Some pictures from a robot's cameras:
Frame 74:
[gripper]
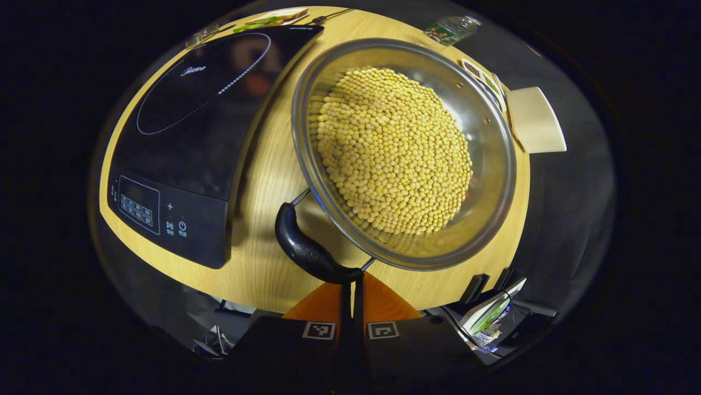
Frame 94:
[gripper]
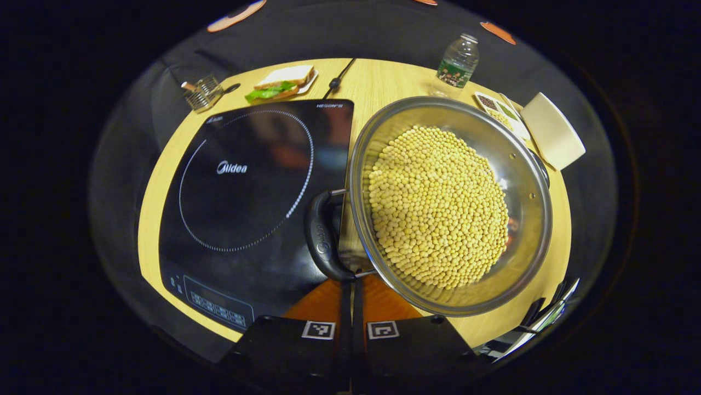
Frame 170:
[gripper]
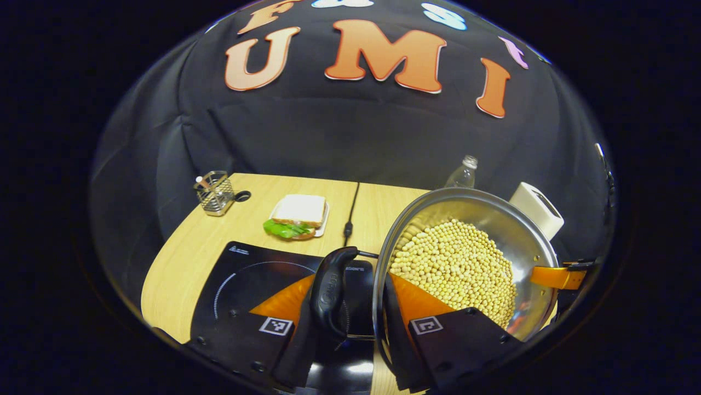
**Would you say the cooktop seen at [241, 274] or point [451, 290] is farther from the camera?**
The cooktop seen at [241, 274].

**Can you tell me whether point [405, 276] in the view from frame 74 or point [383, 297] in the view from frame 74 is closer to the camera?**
Point [383, 297] in the view from frame 74.

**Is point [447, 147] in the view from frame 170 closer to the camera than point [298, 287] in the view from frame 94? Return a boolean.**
False

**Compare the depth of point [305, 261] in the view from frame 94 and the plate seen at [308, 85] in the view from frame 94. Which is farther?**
The plate seen at [308, 85] in the view from frame 94.

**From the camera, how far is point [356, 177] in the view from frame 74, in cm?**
17.4 centimeters.

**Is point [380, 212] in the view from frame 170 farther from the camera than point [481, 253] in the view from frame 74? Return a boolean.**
True

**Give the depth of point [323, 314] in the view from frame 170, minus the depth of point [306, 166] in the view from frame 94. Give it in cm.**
-5.8 centimeters.

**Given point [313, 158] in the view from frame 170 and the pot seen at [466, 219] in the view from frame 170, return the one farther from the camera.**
Point [313, 158] in the view from frame 170.

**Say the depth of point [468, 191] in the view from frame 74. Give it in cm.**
21.5 centimeters.

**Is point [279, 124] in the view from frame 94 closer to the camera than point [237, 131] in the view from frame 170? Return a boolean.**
True

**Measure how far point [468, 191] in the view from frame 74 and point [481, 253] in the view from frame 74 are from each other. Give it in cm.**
16.1 centimeters.

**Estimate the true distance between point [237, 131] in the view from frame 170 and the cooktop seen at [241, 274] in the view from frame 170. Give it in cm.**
60.4 centimeters.

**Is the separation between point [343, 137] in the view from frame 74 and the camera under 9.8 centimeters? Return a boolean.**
False

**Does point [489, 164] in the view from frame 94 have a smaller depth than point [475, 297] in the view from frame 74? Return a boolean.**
True

